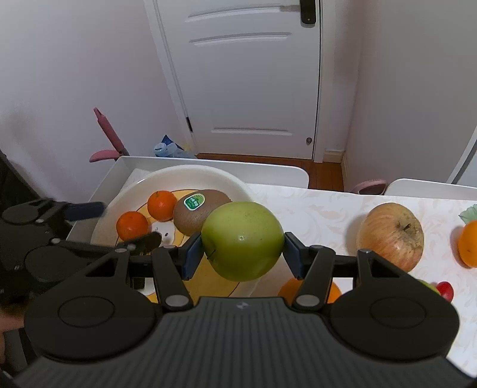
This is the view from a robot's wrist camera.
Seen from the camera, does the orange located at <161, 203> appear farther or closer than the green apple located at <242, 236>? farther
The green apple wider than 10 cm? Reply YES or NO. NO.
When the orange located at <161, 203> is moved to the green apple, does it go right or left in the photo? right
